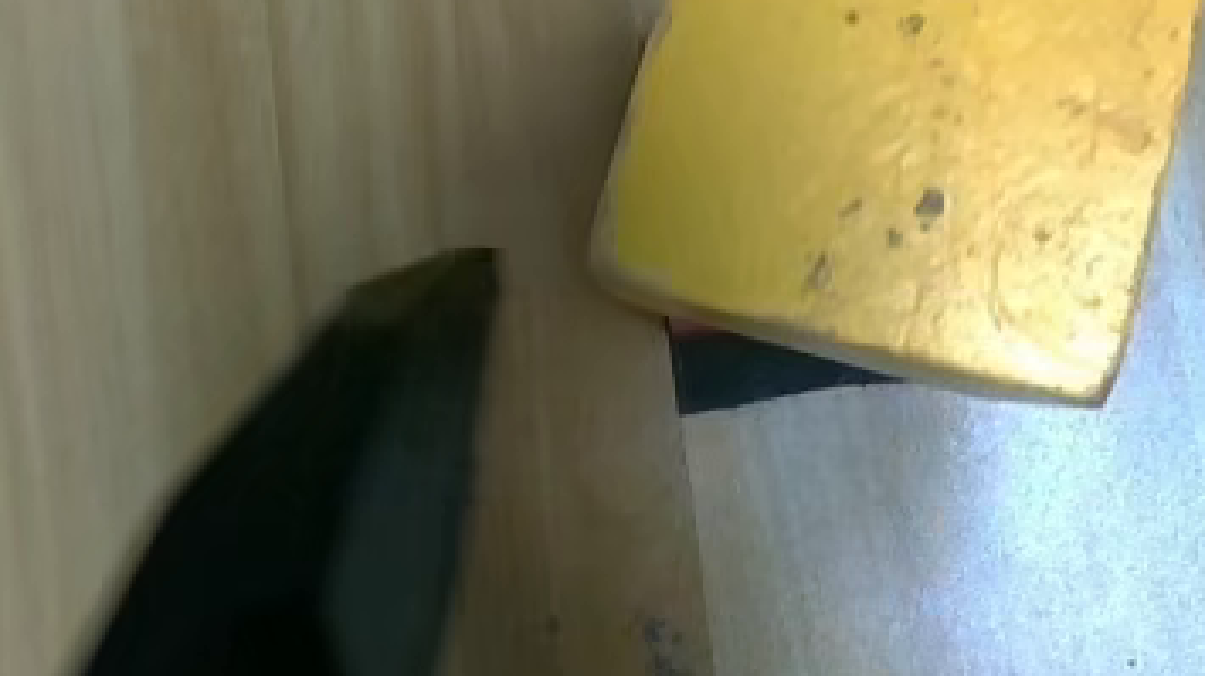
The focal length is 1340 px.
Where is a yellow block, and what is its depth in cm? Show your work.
Pixel: (911, 83)
Edges: (657, 21), (1169, 156)
Span in the image = √((1169 - 657)² + (156 - 21)²) = 529 px
Physical span ≈ 3.7 cm
Distance from the camera = focal length · physical span / span in the image = 1340 · 3.7 / 529 = 9.4 cm
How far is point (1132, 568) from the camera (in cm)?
21.1
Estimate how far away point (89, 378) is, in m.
0.206
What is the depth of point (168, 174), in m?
0.211
